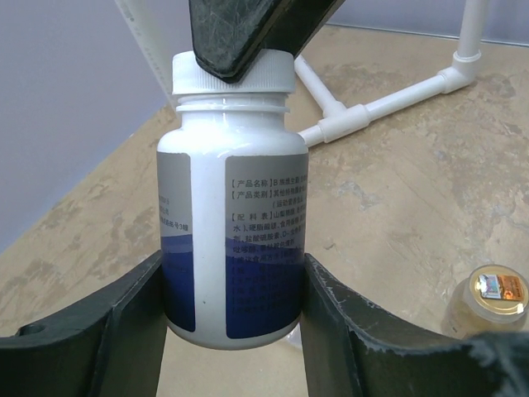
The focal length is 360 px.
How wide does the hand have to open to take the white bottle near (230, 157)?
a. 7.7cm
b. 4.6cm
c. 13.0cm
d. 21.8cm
b. 4.6cm
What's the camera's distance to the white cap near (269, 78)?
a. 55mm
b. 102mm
b. 102mm
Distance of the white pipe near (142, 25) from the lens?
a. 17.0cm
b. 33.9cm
b. 33.9cm
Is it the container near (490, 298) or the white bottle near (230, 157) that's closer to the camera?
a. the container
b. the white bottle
b. the white bottle
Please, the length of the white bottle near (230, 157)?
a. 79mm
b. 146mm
a. 79mm
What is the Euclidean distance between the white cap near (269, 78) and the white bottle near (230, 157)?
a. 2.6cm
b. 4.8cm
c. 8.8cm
a. 2.6cm
